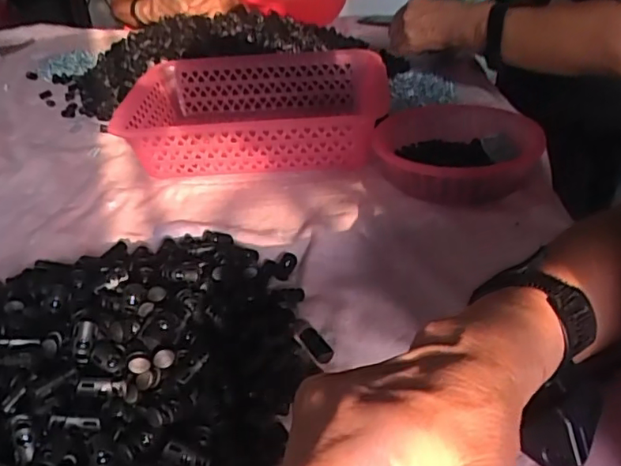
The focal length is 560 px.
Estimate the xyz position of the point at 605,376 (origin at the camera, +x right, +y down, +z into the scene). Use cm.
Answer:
(18.3, 8.9, 34.9)

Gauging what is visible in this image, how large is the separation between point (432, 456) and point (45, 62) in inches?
42.27

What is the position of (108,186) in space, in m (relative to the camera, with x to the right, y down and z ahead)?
(-0.226, -0.052, 0.630)

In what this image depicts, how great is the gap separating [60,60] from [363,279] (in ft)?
2.740

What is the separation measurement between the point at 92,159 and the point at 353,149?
12.99 inches

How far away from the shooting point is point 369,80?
2.276 ft

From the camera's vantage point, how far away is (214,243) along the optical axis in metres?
0.507

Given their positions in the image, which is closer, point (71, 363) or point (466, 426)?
point (466, 426)

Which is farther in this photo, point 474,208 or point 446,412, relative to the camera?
point 474,208

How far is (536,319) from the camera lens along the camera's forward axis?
0.273 metres

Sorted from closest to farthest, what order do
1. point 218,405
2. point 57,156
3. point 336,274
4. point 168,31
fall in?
point 218,405 → point 336,274 → point 57,156 → point 168,31

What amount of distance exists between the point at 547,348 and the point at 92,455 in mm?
237

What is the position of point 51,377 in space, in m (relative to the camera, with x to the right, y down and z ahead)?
(-0.145, 0.081, 0.315)

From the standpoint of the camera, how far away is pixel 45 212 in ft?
1.931

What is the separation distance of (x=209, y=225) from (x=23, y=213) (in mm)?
210

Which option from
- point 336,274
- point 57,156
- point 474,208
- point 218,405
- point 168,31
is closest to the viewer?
point 218,405

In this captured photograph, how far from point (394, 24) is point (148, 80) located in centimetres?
35.3

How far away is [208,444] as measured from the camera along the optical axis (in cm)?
31.5

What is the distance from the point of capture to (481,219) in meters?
0.530

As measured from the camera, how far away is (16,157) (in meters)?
0.704

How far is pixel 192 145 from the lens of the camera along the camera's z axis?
1.964 ft

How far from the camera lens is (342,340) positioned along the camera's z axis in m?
0.408

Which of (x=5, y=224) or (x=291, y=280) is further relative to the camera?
(x=5, y=224)
